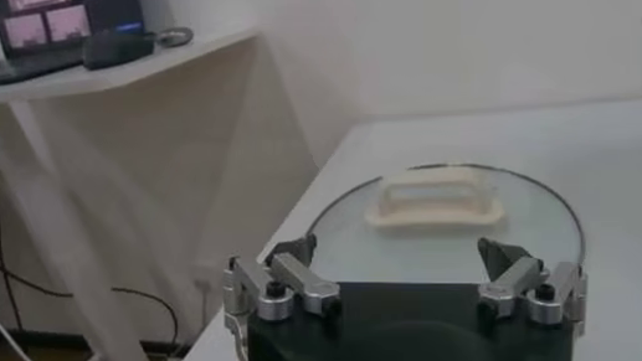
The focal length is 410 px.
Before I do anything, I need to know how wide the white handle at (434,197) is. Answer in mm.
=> around 53 millimeters
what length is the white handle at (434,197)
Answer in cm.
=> around 11.3 centimeters
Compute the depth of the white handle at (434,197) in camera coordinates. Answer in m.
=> around 0.407 meters
